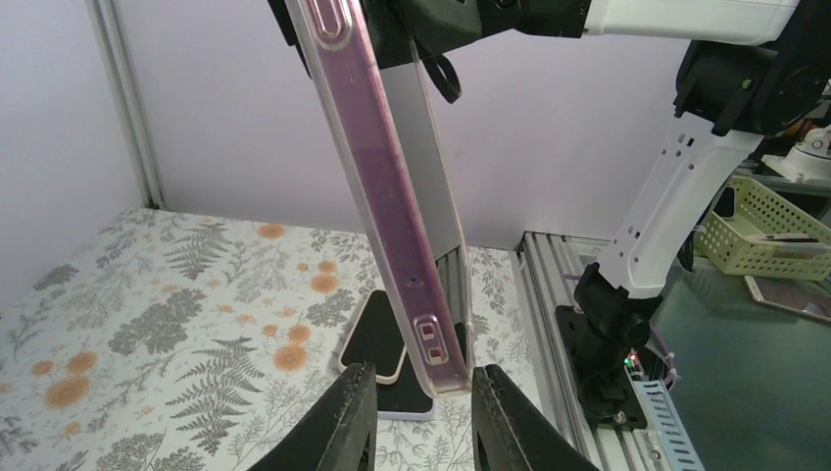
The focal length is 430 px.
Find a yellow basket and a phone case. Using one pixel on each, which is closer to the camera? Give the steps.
Yellow basket: at (768, 215), depth: about 89.9 cm
Phone case: at (336, 54), depth: about 6.9 cm
Compare the depths: 6.9 < 89.9
Answer: phone case
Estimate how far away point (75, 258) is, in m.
0.644
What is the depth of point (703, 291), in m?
0.731
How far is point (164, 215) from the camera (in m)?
0.762
